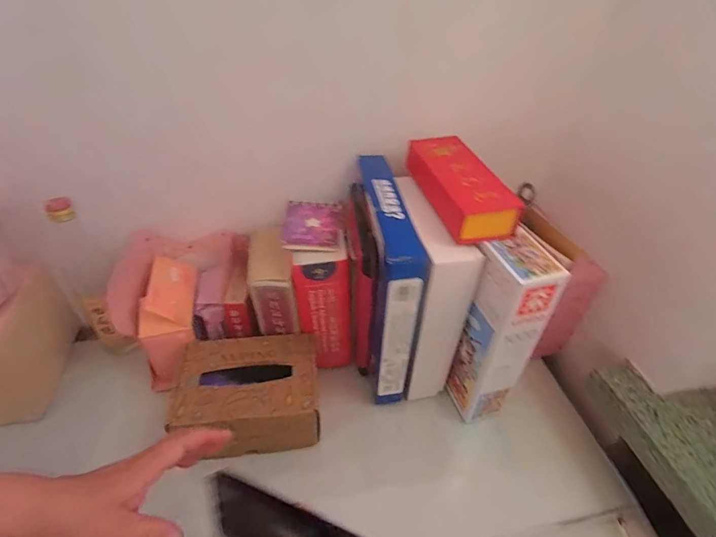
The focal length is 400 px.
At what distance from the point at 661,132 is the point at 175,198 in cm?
64.1

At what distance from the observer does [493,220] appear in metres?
0.44

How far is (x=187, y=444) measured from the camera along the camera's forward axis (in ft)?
1.18

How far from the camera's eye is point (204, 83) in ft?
1.42

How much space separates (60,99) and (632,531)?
32.52 inches

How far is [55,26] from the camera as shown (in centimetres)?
33.4

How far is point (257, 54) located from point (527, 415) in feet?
1.93

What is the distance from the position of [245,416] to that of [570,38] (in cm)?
58.8

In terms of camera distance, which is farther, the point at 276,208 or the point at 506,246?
the point at 276,208

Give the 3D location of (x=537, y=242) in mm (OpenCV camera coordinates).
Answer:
(202, -29, 452)

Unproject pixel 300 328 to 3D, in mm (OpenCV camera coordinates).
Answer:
(-84, 88, 593)

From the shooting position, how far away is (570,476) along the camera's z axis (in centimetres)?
53.2

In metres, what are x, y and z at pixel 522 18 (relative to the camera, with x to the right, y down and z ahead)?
(0.182, -0.276, 0.444)

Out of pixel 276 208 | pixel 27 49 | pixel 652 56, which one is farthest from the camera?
pixel 276 208

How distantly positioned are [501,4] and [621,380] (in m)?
0.48

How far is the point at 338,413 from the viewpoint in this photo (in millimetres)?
595

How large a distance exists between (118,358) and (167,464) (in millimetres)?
372

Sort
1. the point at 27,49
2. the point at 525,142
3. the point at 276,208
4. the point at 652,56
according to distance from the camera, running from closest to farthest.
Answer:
the point at 27,49, the point at 652,56, the point at 525,142, the point at 276,208

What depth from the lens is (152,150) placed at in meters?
0.51

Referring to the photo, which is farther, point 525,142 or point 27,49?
point 525,142

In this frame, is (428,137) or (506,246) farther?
(428,137)

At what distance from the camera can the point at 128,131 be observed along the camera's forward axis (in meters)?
0.47

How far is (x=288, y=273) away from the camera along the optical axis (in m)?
0.53
